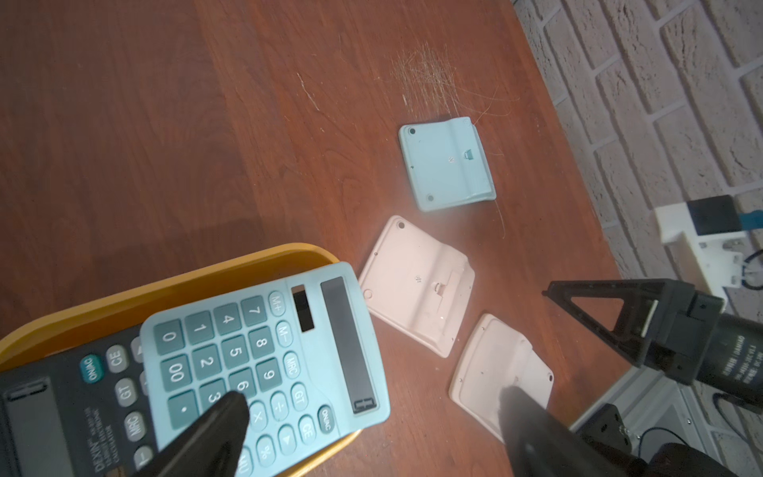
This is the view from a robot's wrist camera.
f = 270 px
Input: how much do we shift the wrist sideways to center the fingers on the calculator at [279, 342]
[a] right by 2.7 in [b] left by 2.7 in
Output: [b] left by 2.7 in
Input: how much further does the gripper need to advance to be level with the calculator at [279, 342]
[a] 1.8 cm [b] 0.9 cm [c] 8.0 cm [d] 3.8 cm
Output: [c] 8.0 cm
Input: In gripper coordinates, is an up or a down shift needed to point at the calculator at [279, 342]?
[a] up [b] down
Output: [b] down
